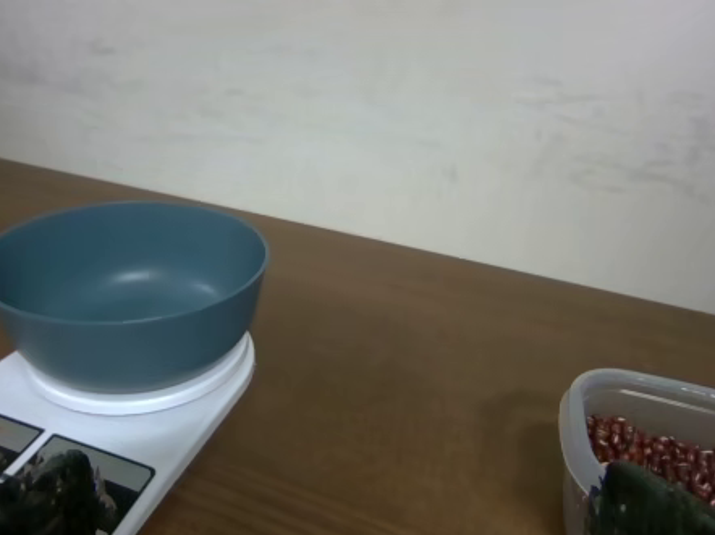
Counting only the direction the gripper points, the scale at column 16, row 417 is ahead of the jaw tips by 17.2 centimeters.
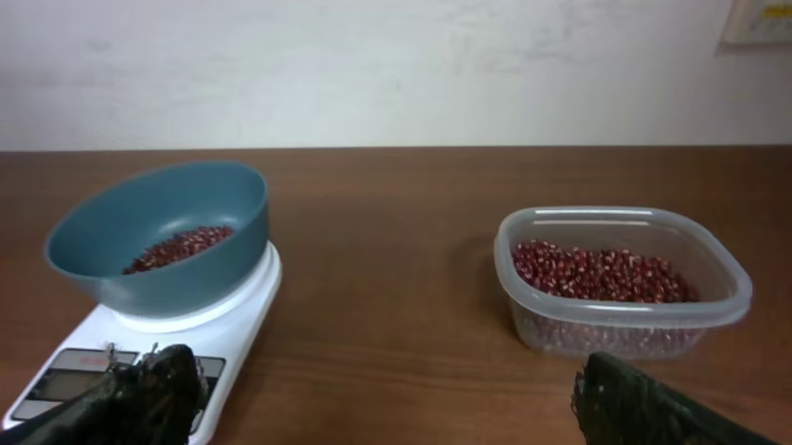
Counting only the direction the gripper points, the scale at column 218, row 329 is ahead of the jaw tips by 18.6 centimeters.
